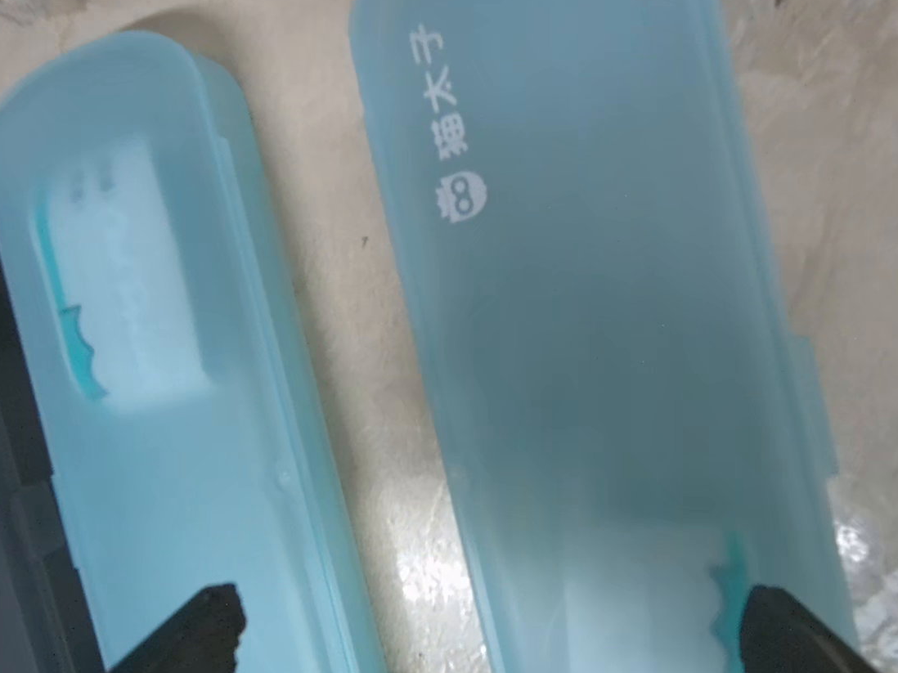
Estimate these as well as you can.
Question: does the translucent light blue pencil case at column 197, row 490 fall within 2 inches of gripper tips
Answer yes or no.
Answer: no

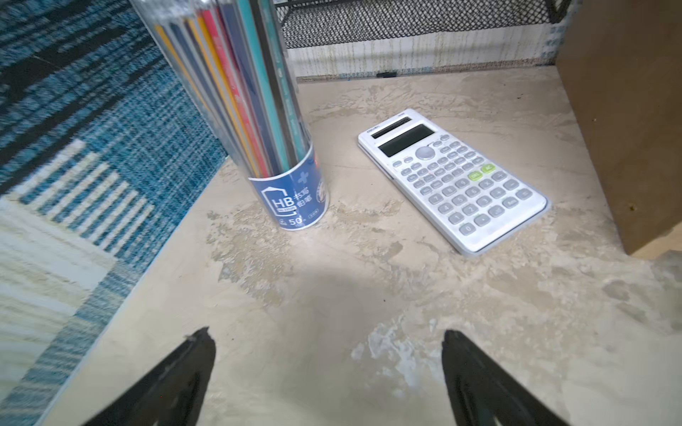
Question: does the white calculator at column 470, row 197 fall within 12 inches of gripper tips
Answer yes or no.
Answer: yes

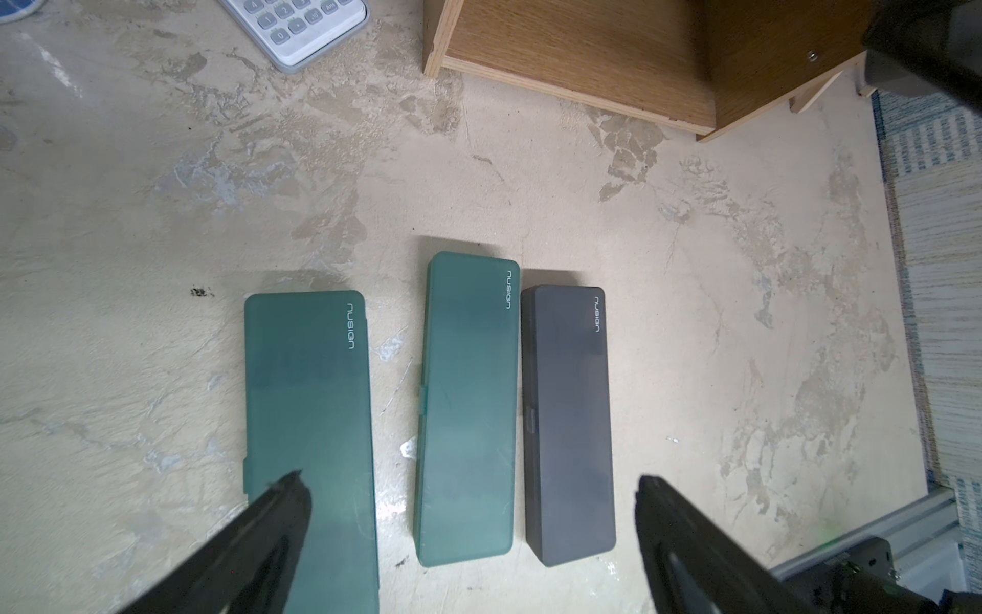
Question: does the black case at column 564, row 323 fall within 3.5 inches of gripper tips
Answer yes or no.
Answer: no

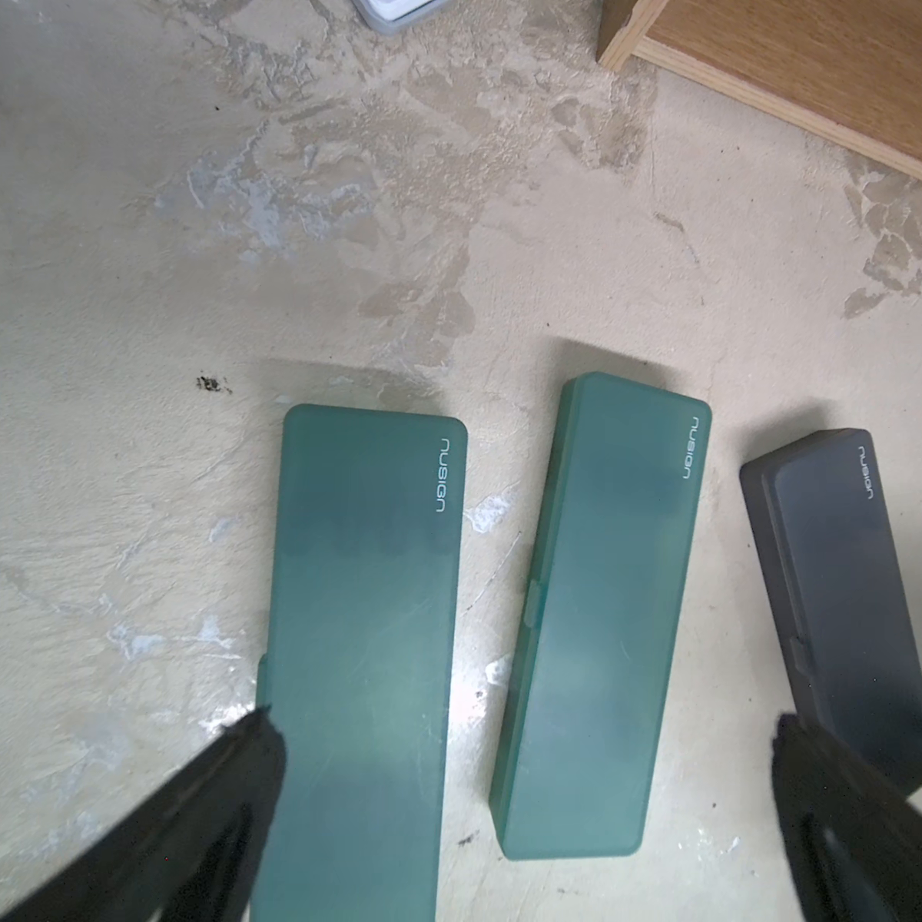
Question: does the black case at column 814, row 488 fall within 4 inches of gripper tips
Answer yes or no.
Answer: no

